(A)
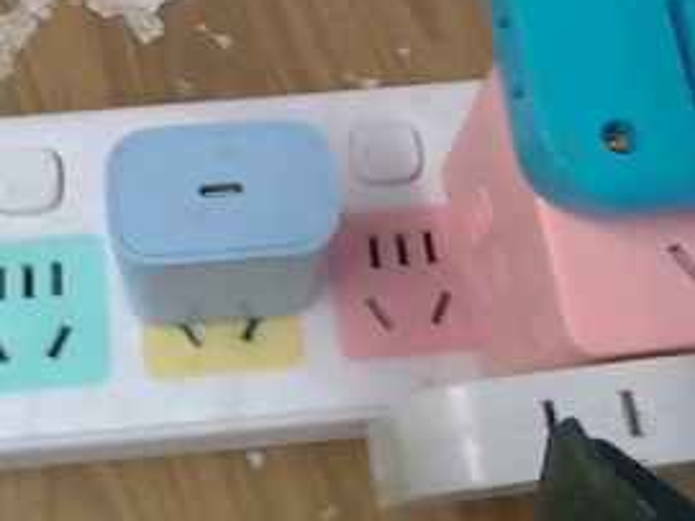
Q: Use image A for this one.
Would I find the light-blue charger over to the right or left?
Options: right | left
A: left
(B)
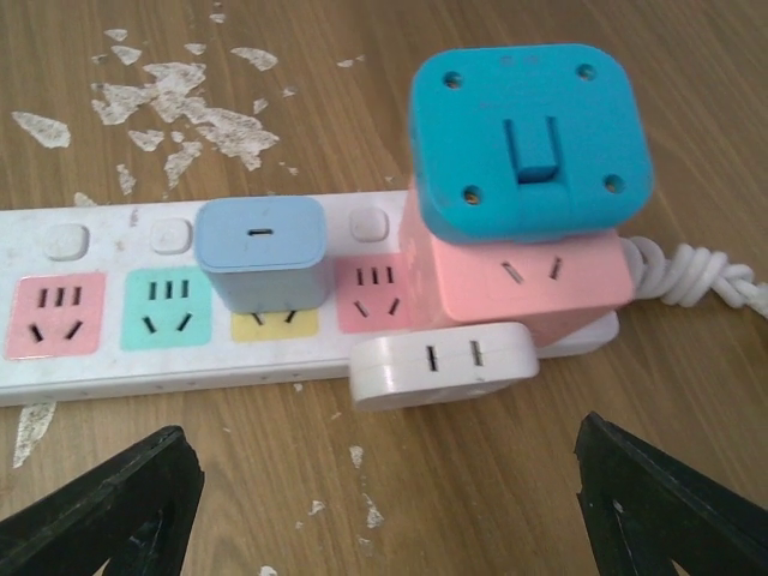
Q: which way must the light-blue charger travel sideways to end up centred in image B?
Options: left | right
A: left
